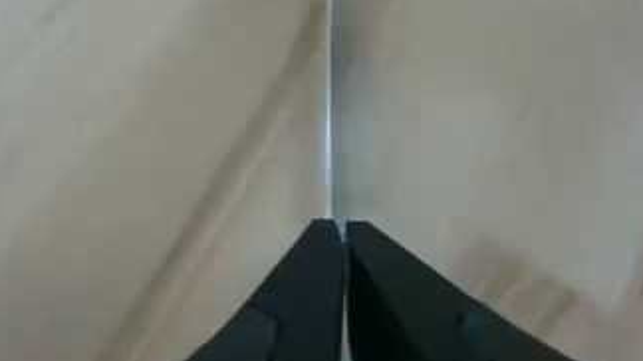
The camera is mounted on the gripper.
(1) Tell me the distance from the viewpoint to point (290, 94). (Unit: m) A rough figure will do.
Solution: About 0.16 m
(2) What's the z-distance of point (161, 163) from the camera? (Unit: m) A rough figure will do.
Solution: About 0.15 m
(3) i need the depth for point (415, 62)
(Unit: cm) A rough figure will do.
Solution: About 17 cm
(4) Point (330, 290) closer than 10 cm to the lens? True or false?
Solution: True
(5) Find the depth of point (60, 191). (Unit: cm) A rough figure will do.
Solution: About 14 cm
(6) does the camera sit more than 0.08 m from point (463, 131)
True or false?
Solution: True
